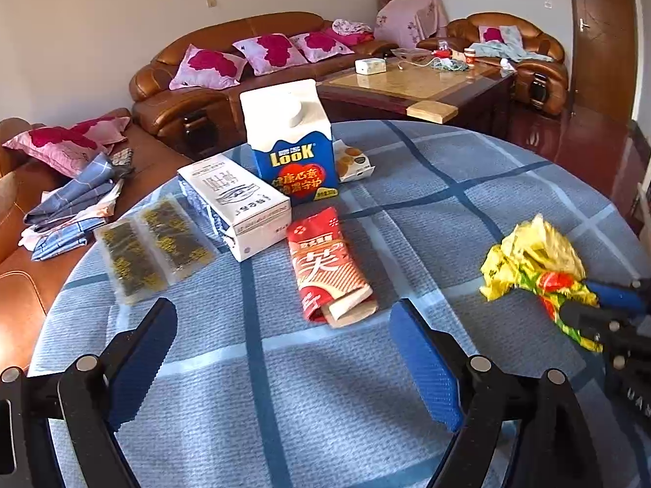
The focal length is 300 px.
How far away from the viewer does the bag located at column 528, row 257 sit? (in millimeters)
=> 144 mm.
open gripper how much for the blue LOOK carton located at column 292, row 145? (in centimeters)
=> 7.1 cm.
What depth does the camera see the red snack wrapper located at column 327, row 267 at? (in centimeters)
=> 19.3 cm.
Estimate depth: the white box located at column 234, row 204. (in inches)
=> 9.4 in.
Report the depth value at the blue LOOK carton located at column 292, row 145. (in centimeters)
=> 25.3 cm.
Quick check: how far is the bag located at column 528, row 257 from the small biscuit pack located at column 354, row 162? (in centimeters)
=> 18.6 cm.
